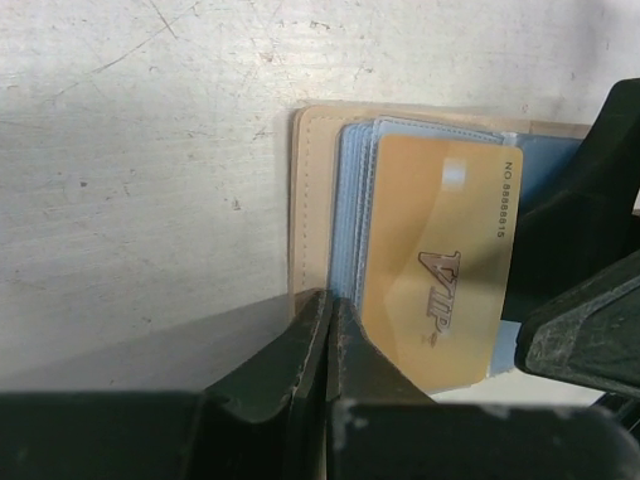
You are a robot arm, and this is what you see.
Of the spot at (x=464, y=42) and the spot at (x=44, y=378), which is a longer way from the camera?
The spot at (x=464, y=42)
Of the spot at (x=383, y=284) and the spot at (x=612, y=122), which is a longer way from the camera?
The spot at (x=612, y=122)
Of the spot at (x=257, y=193) and the spot at (x=464, y=299), which is a longer way from the camera?
The spot at (x=464, y=299)
Estimate depth: the spot at (x=439, y=85).
6.8 in
